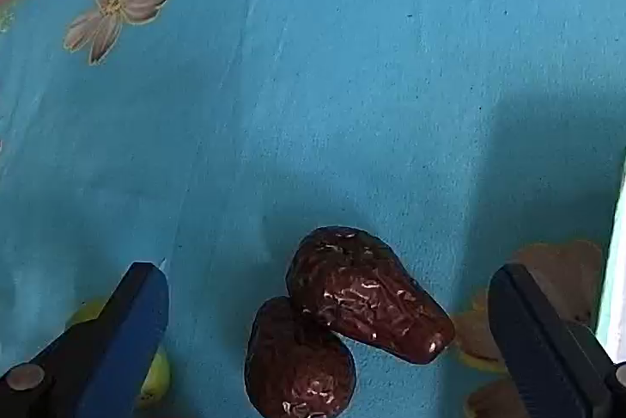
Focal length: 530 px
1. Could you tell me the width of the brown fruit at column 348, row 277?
approx. 2.8 cm
